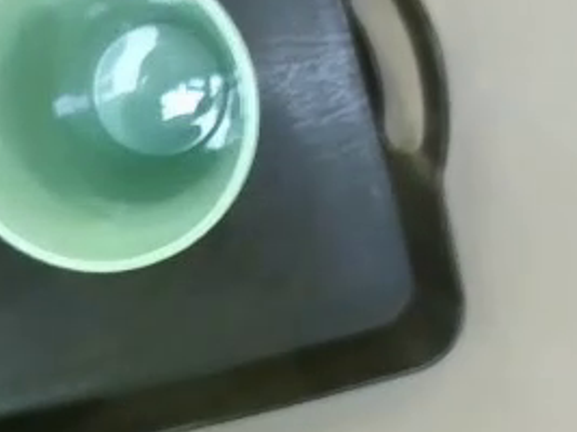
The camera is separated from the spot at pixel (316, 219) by 37 cm.
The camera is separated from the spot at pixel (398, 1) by 34 cm.
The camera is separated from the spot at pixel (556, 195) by 36 cm.
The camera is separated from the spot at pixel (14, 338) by 36 cm.
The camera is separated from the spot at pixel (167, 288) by 37 cm.
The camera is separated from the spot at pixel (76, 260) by 19 cm.
